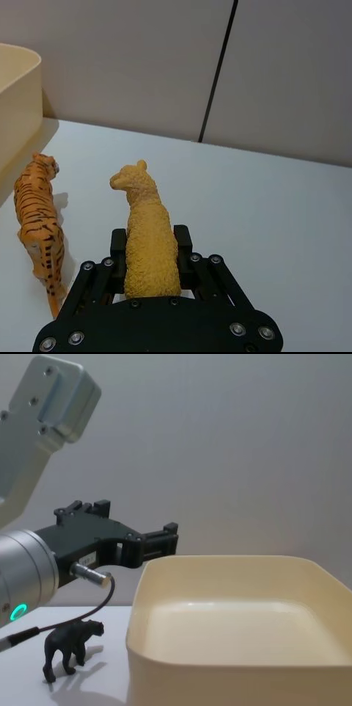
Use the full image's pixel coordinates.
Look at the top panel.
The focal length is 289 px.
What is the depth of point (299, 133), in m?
0.356
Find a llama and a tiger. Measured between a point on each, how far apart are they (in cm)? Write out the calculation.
Llama: at (147, 242), depth: about 15.3 cm
Tiger: at (41, 219), depth: about 16.9 cm
Gap in the image plane: about 6.3 cm
Depth gap = 16.9 - 15.3 = 1.6 cm
Straight-line distance = sqrt(gap in the image plane^2 + depth gap^2) = sqrt(6.3^2 + 1.6^2) = 6.5 cm
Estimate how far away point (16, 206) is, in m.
0.188
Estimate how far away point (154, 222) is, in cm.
16.2
